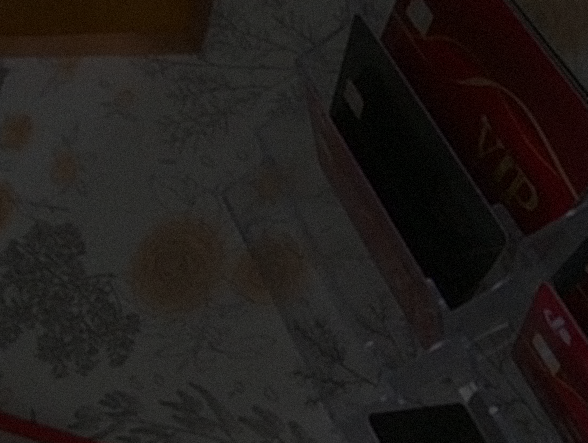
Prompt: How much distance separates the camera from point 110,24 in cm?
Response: Approx. 38.1 centimetres.

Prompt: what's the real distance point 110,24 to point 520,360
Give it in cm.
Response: Approx. 24.2 centimetres.

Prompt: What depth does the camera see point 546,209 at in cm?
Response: Approx. 21.1 centimetres.

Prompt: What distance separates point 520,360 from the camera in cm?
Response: Approx. 23.7 centimetres.

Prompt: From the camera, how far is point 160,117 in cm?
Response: Approx. 37.5 centimetres.

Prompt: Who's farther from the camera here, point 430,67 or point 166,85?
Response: Point 166,85.

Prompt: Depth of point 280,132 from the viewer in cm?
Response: Approx. 35.2 centimetres.

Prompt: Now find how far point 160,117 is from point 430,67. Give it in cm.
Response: Approx. 16.6 centimetres.

